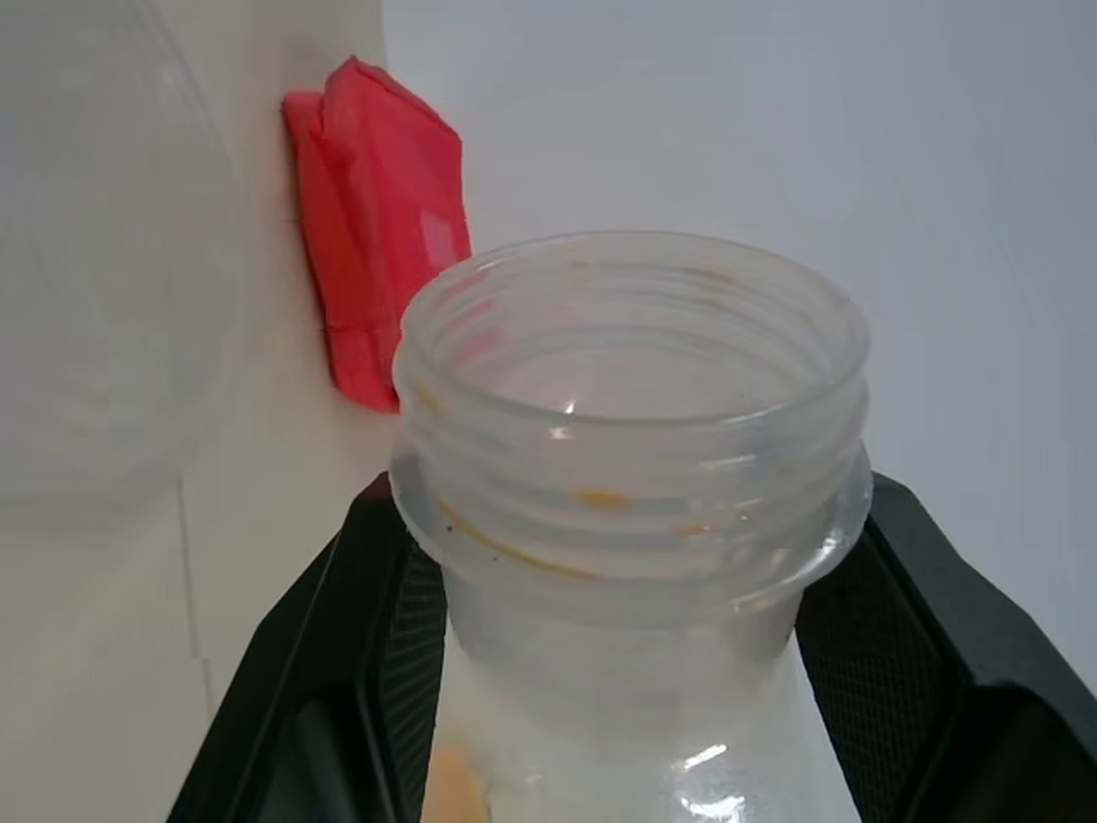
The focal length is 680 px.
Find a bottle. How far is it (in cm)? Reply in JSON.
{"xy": [588, 702], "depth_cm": 7.8}
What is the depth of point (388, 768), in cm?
6.3
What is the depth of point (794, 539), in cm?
6.6
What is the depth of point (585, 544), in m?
0.062
